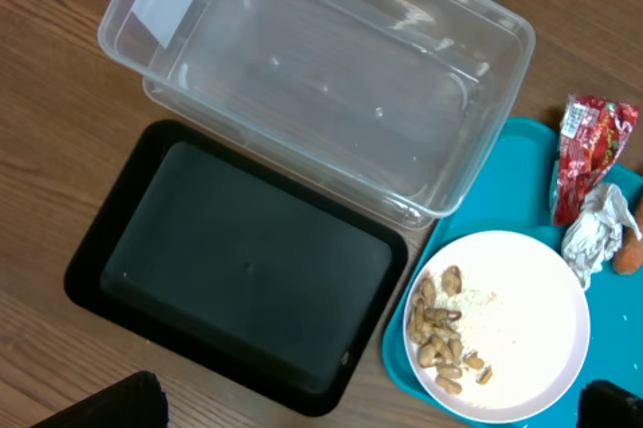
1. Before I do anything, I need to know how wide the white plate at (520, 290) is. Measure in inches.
Around 7.3 inches
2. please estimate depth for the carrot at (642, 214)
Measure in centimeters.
Around 43.6 centimeters
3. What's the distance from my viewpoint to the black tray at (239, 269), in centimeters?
Around 42.9 centimeters
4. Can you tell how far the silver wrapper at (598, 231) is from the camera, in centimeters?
Around 42.1 centimeters
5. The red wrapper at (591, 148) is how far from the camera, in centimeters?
Around 42.5 centimeters
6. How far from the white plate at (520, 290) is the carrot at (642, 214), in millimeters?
Around 145 millimeters
